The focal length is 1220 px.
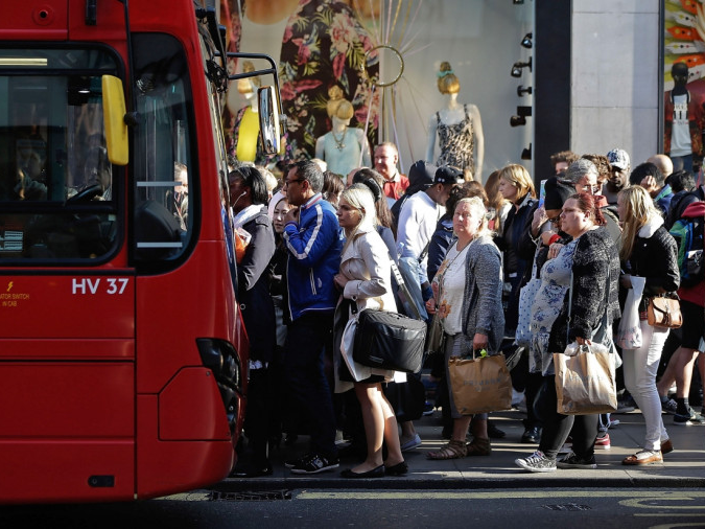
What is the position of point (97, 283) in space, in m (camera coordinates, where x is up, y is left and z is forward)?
(-0.09, 1.20, 5.75)

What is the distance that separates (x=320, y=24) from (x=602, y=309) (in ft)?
30.2

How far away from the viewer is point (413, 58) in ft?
52.8

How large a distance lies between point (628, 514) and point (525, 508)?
59 cm

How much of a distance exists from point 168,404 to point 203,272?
64 cm

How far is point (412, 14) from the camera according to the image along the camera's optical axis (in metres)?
16.1

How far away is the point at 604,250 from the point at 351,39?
8.93 meters

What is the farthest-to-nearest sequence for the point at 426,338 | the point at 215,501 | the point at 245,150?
the point at 245,150
the point at 426,338
the point at 215,501

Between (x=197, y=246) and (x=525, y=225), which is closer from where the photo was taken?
(x=197, y=246)

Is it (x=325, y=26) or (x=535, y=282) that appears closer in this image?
(x=535, y=282)

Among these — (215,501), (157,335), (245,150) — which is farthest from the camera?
(245,150)

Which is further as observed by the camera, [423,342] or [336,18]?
[336,18]

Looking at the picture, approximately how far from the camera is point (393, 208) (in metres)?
11.1

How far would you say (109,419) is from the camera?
18.9 feet

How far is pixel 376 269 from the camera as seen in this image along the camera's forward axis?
777cm

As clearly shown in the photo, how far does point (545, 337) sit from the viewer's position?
8.18 metres

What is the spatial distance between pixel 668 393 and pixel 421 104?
6314 millimetres

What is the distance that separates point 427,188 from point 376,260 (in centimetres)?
281

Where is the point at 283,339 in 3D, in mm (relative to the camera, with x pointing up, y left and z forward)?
(-523, 482, 8561)

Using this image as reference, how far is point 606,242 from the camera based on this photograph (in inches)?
308

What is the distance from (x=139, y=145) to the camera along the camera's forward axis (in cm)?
580

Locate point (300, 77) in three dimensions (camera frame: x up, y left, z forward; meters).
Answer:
(2.46, 0.69, 16.12)

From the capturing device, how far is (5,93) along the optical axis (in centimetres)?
576
